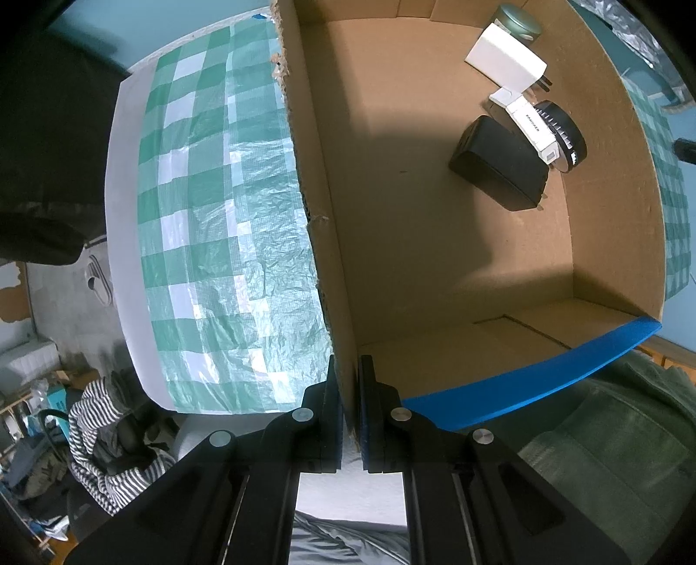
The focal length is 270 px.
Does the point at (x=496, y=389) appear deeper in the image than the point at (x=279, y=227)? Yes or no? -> no
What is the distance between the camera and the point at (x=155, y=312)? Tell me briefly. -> Maybe 19.9 centimetres.
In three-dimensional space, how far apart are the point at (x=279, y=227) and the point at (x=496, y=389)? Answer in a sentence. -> They're about 17.2 centimetres apart.
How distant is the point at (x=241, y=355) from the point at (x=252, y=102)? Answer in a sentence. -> I get 21.2 centimetres.
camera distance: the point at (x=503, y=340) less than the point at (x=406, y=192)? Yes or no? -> yes
